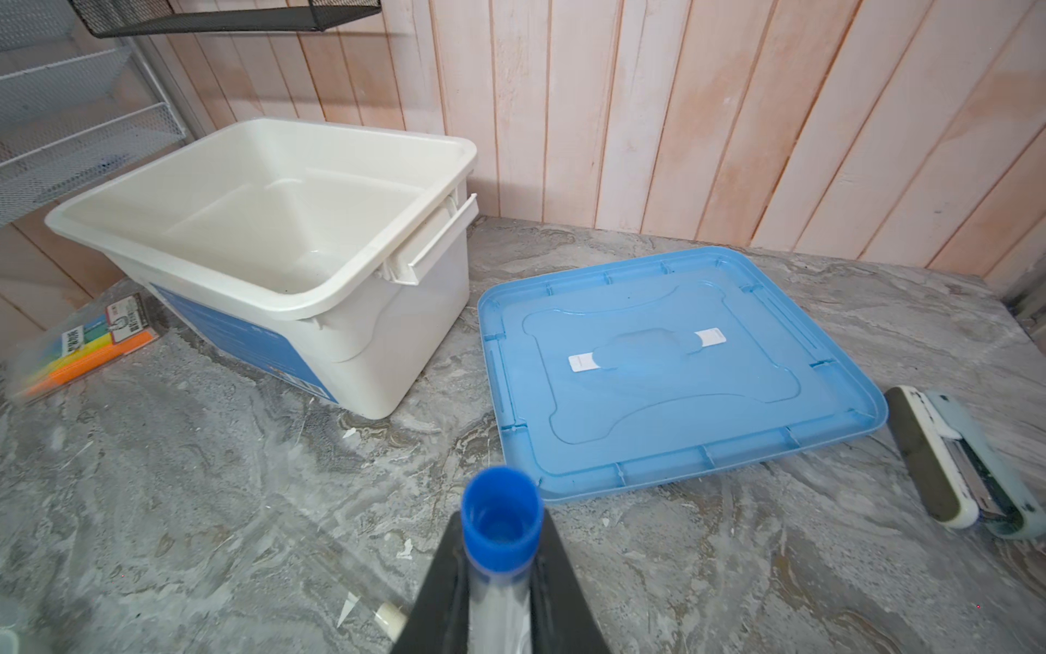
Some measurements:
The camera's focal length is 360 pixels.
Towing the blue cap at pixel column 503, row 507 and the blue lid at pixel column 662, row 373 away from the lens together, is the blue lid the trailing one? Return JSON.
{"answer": "no"}

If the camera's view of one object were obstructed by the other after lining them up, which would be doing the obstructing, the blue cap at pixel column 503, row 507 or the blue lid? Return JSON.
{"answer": "the blue cap"}

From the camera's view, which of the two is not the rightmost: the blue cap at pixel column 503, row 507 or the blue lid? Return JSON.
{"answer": "the blue cap"}

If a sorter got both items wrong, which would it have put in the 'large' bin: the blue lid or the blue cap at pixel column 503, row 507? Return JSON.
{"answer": "the blue cap"}

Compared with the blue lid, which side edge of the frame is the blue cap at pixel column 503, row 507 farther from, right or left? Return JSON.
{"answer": "right"}

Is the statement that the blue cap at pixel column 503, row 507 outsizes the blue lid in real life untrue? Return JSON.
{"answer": "yes"}

